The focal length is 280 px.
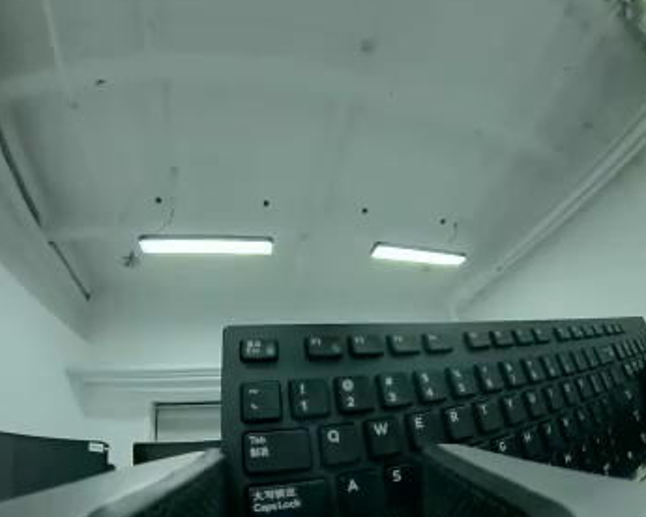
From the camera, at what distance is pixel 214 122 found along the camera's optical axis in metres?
2.24

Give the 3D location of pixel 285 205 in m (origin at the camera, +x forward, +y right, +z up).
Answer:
(3.019, -0.393, 0.570)

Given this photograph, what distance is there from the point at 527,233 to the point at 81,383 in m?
5.74

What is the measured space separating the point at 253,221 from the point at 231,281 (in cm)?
109.1

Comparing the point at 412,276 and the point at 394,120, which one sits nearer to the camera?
the point at 394,120

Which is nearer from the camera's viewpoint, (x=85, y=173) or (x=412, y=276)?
(x=85, y=173)

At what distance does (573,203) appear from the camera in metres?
2.45

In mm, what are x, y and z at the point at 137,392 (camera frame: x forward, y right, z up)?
(2894, -2342, -1581)

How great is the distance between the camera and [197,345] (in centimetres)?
326.1

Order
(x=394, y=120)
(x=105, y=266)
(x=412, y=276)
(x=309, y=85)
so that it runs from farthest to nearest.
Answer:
(x=412, y=276) > (x=105, y=266) > (x=394, y=120) > (x=309, y=85)

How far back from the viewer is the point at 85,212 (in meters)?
2.53

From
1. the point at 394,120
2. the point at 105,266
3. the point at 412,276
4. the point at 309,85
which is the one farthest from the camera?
the point at 412,276

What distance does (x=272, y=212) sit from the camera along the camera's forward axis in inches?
120.16

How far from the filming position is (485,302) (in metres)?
3.84

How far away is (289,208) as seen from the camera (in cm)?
305.5

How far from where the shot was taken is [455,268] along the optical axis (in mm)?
4172

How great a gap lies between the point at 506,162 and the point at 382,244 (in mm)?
1721

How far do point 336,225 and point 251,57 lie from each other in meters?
1.88

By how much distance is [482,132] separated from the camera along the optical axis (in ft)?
7.86

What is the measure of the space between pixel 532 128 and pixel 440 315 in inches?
114.06

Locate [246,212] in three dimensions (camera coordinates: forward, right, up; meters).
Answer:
(2.991, -0.809, 0.498)

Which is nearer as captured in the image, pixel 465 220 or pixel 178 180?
pixel 178 180

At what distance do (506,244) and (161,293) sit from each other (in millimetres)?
4781
